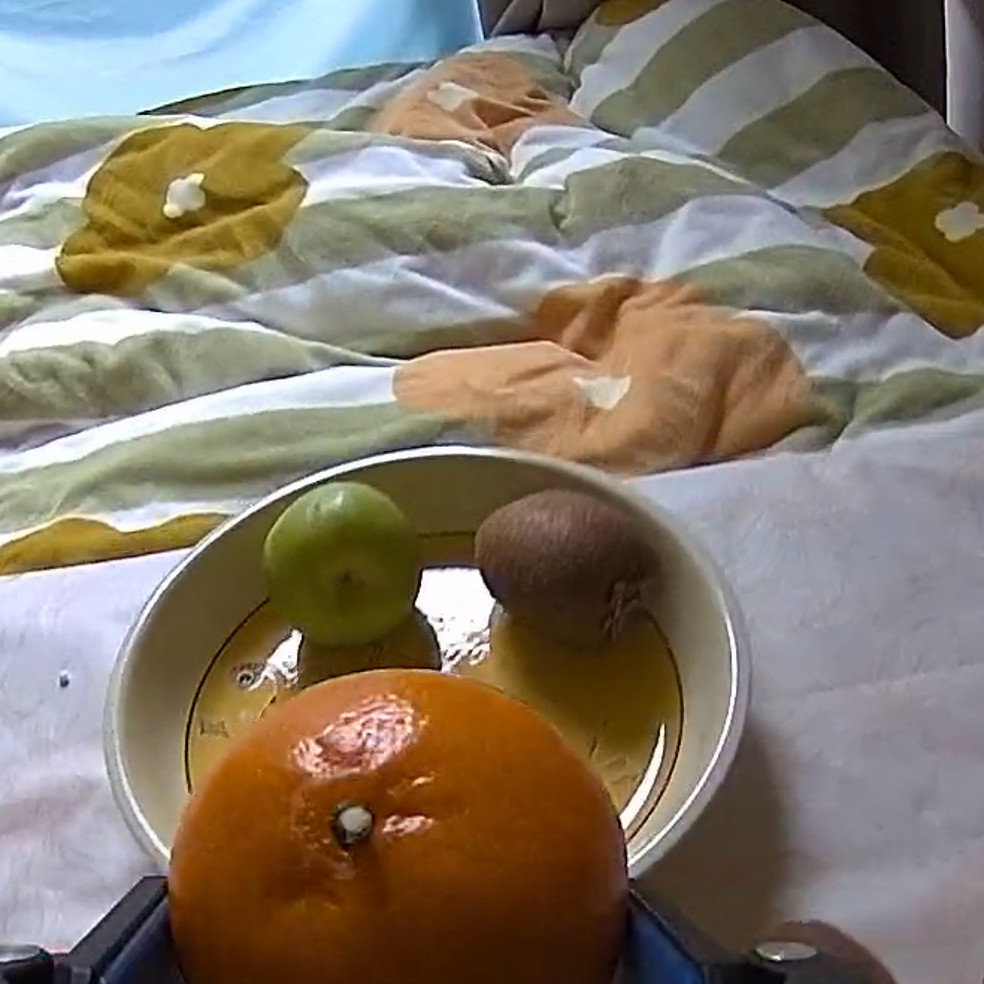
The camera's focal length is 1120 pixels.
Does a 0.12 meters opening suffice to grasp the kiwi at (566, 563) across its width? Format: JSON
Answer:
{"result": true}
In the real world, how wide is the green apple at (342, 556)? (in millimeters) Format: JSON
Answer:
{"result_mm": 54}
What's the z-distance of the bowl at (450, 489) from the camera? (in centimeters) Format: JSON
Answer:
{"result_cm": 40.9}
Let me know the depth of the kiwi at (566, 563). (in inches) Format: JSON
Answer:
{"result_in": 13.6}
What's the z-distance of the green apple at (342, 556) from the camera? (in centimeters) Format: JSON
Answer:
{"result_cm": 36.2}
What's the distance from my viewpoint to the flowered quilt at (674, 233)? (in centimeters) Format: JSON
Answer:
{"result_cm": 82.6}
